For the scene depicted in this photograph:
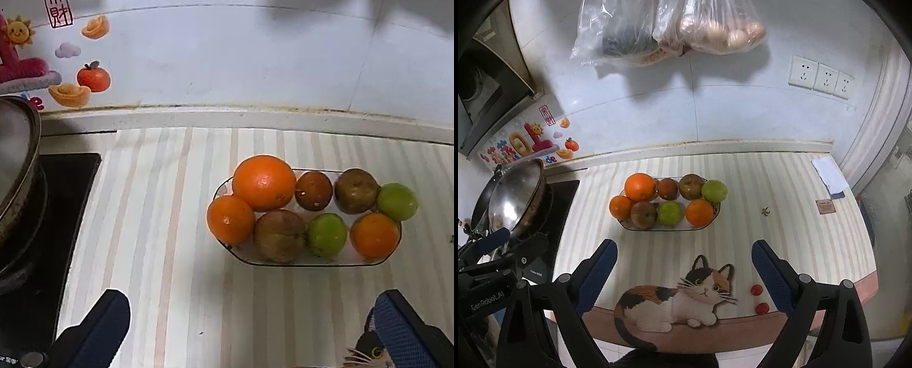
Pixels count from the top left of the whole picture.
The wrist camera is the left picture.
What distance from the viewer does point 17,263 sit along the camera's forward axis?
1.242 feet

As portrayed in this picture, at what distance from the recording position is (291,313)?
1.253 ft

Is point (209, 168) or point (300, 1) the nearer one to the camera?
point (300, 1)

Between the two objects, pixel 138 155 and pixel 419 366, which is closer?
pixel 419 366

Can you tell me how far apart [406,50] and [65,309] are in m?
0.640

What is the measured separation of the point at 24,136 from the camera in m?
0.362

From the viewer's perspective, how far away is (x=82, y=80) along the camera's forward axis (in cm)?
50.5

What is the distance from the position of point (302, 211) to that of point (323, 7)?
0.990 feet

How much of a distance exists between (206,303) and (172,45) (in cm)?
37.4

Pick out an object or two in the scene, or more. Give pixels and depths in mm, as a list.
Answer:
- black hob [38, 317]: 367 mm
- shallow oval fruit tray [301, 262]: 417 mm

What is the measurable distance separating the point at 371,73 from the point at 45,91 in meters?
0.576

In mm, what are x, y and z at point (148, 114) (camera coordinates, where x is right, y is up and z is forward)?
(-140, 123, 555)

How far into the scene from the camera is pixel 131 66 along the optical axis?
0.485m

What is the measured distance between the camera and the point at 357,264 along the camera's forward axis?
41.5 cm

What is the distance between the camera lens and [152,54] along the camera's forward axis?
46.8 centimetres

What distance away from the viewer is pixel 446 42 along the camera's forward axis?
396mm

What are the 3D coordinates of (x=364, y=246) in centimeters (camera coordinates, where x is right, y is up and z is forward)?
(17.8, -8.1, 38.9)

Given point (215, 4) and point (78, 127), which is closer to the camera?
point (215, 4)
